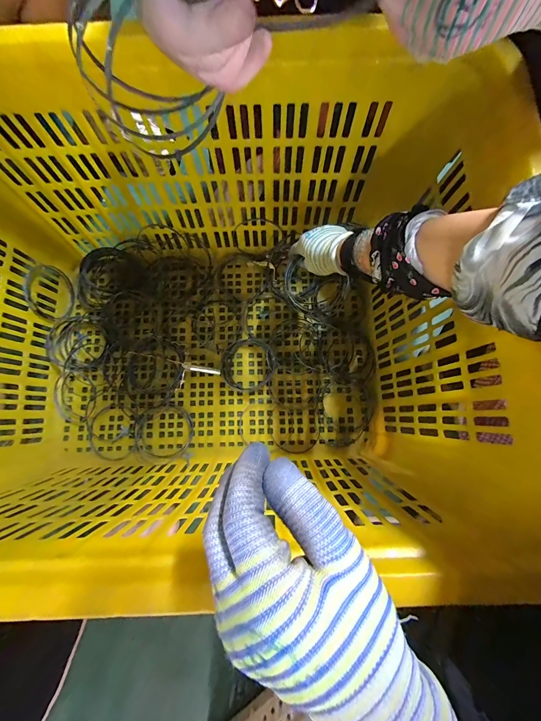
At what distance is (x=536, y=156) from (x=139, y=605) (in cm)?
55.6

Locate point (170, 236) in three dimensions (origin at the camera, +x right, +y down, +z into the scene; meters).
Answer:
(-0.231, -0.284, 0.675)

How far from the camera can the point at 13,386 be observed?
1.952ft

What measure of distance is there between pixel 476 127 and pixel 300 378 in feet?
1.588

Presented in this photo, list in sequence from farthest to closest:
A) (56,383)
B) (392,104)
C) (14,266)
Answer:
(56,383), (14,266), (392,104)

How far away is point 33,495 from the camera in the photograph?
474 millimetres

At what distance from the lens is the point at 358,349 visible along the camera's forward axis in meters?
0.678

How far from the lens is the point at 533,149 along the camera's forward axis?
0.307 meters

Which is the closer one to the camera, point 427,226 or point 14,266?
point 427,226

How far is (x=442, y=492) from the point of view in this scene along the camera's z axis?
0.360 m

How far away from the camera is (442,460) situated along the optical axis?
1.355ft

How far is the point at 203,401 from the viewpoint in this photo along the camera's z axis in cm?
66.3

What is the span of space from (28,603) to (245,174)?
620 mm

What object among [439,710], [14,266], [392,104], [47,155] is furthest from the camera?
[14,266]

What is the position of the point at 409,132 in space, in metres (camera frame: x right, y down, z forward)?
(0.203, -0.333, 0.429)

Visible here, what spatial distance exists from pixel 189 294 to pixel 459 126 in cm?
56.3

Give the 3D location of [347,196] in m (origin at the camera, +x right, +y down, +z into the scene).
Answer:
(0.149, -0.318, 0.570)

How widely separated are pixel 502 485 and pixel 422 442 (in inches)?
7.74

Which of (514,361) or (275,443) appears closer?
(514,361)

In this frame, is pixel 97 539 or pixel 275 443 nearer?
pixel 97 539

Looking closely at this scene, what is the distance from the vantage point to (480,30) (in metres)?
0.206

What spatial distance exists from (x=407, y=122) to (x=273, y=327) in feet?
1.376

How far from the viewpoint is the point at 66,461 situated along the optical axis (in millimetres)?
647
